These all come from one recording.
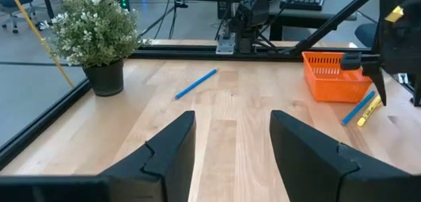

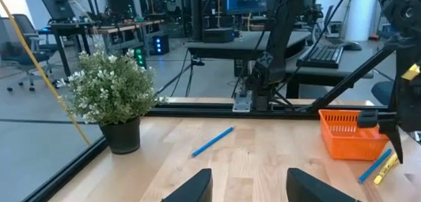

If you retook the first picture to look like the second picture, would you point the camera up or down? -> up
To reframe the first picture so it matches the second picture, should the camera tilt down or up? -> up
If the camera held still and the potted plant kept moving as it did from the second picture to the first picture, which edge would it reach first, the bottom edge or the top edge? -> the top edge
